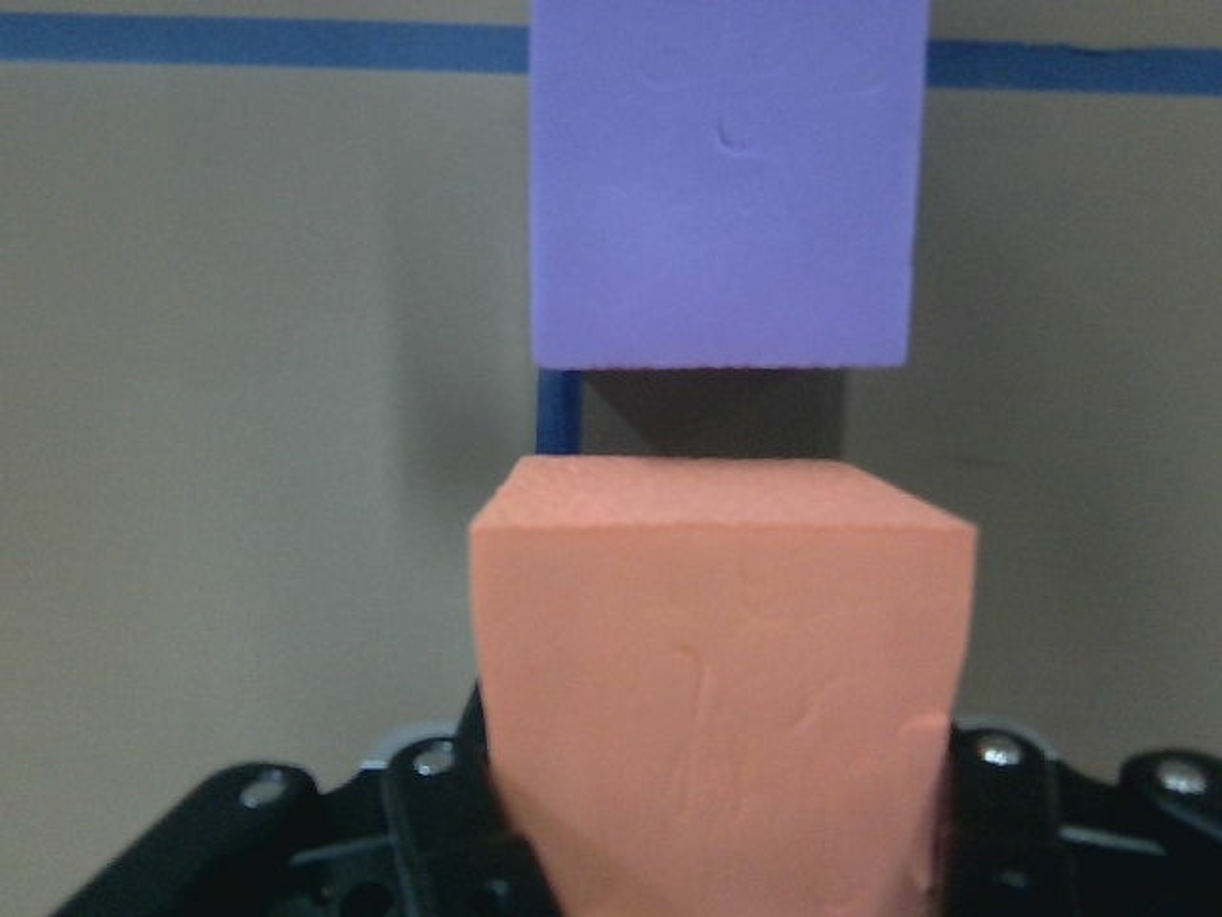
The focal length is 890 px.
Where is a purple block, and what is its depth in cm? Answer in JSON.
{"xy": [726, 182], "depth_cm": 13.7}
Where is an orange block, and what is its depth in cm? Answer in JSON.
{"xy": [716, 669], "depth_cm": 10.9}
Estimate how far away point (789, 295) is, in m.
0.139
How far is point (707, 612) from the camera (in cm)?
10.8
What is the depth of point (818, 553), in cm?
10.8
